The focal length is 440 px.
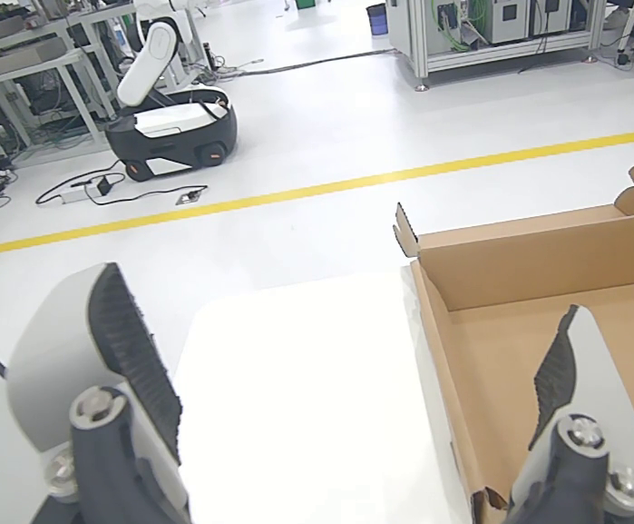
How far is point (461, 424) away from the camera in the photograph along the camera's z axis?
24.2cm

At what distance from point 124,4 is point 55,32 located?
1.172 metres

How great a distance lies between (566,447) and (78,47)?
13.156 ft

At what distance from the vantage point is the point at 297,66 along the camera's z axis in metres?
3.796

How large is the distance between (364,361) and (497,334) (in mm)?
121

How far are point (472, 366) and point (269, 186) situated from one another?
196.3 centimetres

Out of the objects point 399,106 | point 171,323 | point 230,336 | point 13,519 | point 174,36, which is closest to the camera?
point 230,336

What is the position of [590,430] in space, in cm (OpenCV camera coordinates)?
(5.1, 3.1, 7.5)

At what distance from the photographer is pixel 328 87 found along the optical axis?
325.4 centimetres

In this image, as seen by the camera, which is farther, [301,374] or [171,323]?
[171,323]

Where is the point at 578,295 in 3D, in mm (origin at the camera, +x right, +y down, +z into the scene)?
(244, 31, 388)

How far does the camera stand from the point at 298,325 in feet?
1.439

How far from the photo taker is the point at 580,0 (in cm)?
269.3

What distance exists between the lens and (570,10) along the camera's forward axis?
2643mm

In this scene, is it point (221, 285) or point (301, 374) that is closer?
point (301, 374)

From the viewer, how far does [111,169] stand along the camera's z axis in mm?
2809

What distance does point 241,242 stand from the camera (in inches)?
74.03

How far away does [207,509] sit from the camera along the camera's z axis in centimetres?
30.3

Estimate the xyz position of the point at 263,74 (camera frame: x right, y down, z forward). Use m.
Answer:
(-0.455, -1.595, 3.808)

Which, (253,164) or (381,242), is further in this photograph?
(253,164)

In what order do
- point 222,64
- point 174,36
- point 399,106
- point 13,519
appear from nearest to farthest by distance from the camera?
point 13,519, point 174,36, point 399,106, point 222,64

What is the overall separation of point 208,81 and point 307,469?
404.3 cm

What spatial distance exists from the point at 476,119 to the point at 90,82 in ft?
8.935
